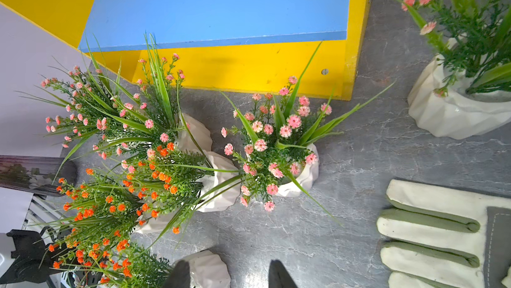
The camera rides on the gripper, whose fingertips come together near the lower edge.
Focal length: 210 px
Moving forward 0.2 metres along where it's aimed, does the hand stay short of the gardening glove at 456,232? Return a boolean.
false
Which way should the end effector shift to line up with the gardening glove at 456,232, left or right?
right
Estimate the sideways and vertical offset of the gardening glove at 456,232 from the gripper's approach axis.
right by 0.249 metres, down by 0.085 metres
